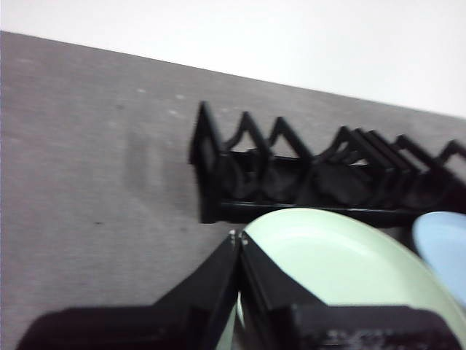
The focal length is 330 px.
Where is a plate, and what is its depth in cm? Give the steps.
Location: (346, 262)
Opposite edges: (245, 230), (451, 297)
Size in pixels = √((451 - 245)² + (297 - 230)²) = 217 px
Physical size ≈ 19.8 cm
Depth = focal length × physical size / size in pixels = 330 × 19.8 / 217 = 30.1 cm
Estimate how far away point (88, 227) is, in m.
0.278
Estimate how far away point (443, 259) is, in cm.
37.6
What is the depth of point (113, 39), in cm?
68.7
